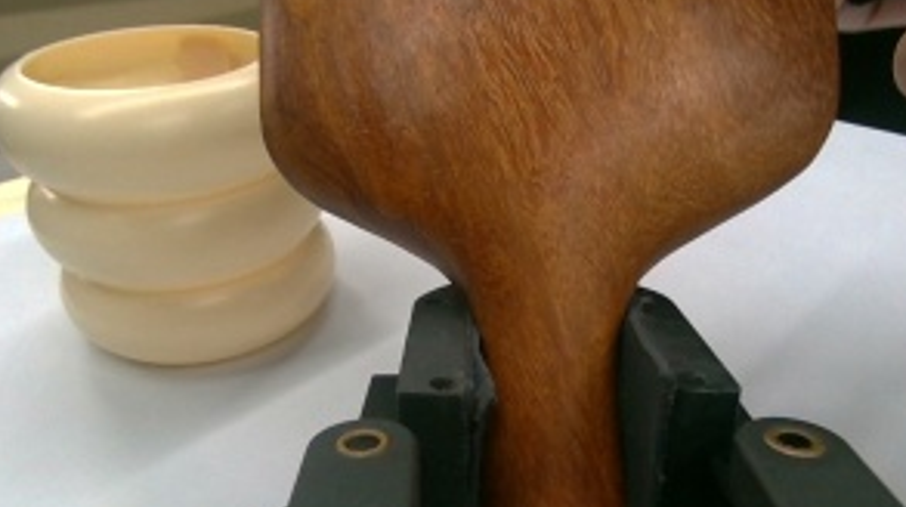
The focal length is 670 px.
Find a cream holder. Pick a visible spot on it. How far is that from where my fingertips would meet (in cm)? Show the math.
Where the fingertips would meet: at (529, 343), depth ≈ 11.2 cm
Cream holder: at (190, 245), depth ≈ 21.6 cm
Forward = object depth - fingertip depth = 21.6 - 11.2 = 10.4 cm
Right of the fingertips ≈ -10.0 cm
Down from the fingertips ≈ -3.0 cm
Straight-line distance = √(forward² + right² + down²) = √(10.4² + (-10.0)² + (-3.0)²) = 14.7 cm
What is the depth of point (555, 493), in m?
0.08
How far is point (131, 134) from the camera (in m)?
0.19
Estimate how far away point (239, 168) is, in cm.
21.0
